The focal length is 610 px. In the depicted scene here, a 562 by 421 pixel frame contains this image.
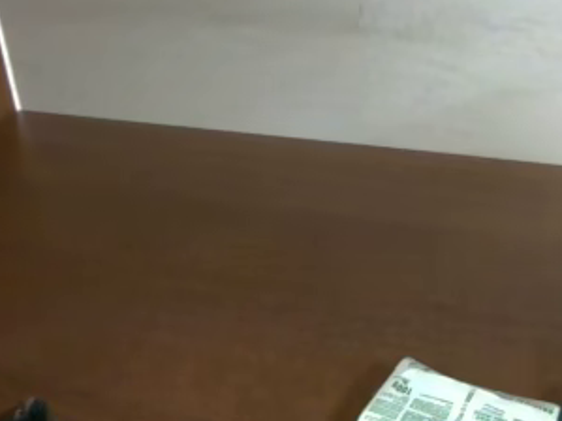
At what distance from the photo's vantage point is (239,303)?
0.41 metres

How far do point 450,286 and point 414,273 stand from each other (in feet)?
0.09

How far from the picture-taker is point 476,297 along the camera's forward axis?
403 mm

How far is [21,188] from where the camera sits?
0.58m

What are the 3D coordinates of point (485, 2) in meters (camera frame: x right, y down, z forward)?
(0.186, -0.188, 0.534)

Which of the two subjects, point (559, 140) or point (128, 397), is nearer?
point (128, 397)

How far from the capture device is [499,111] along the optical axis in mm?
576

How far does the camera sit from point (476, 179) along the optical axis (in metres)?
0.56

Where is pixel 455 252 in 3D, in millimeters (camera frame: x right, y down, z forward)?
(134, 32, 454)

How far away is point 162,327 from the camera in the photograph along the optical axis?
396 millimetres

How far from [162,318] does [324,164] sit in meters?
0.26

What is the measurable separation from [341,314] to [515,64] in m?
0.31

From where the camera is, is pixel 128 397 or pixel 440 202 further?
pixel 440 202

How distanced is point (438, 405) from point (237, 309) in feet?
0.54

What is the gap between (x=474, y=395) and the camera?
0.28 meters

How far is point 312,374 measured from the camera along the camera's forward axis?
35.1 cm

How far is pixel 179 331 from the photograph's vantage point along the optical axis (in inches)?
15.42

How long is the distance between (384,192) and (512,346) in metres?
0.22

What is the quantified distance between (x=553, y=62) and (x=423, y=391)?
38.1 cm

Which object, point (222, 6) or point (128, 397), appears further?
point (222, 6)

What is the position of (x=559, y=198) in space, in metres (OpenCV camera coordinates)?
(0.251, -0.011, 0.522)

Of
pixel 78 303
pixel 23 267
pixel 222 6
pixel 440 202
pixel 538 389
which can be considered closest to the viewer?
pixel 538 389

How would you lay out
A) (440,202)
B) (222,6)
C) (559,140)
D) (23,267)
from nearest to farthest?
1. (23,267)
2. (440,202)
3. (559,140)
4. (222,6)
